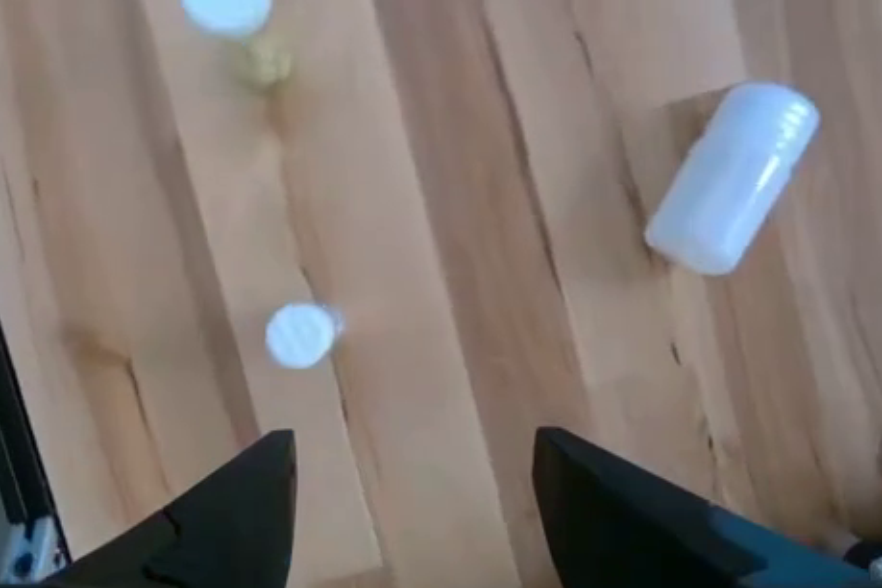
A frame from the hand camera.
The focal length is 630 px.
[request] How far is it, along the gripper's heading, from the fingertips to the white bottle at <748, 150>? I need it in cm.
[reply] About 12.8 cm.
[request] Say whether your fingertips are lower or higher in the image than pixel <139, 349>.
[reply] The fingertips are lower in the image.
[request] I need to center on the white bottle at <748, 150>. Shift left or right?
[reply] That's right.
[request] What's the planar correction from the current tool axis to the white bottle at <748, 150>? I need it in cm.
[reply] Shift 12.0 cm right and 4.4 cm up.
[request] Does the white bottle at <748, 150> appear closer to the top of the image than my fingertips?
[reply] Yes.
